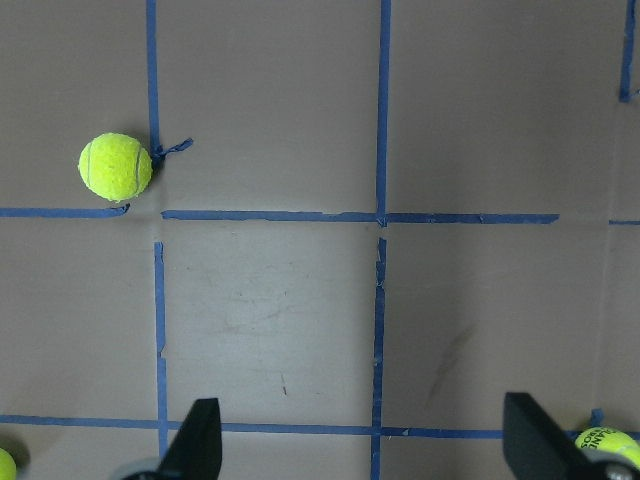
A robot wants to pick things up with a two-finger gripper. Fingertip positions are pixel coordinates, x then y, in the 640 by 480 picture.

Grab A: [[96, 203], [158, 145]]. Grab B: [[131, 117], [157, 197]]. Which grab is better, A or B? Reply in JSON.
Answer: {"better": "A", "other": "slips"}

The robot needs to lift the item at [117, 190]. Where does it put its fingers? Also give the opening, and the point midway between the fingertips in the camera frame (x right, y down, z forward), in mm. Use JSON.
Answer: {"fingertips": [[118, 210], [120, 124]], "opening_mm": 85, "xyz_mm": [-205, -71, 462]}

